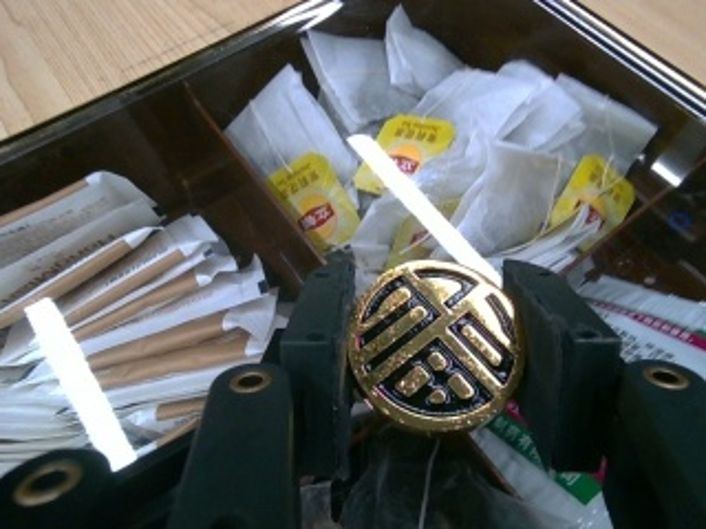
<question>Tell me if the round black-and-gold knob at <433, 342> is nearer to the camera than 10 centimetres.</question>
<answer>Yep.</answer>
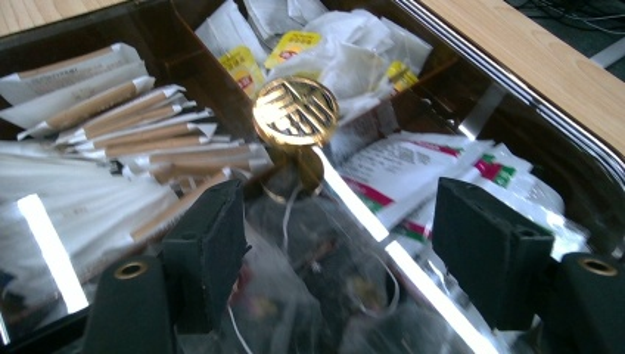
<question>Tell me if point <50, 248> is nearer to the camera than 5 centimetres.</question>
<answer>Nope.</answer>
